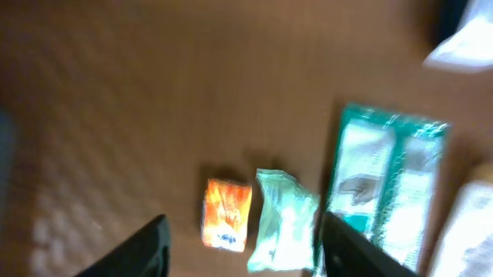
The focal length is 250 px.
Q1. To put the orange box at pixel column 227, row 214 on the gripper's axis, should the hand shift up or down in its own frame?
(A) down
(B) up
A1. (A)

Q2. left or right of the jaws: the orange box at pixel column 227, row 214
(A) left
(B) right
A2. (A)

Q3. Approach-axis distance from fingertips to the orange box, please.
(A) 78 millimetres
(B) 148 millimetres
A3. (B)

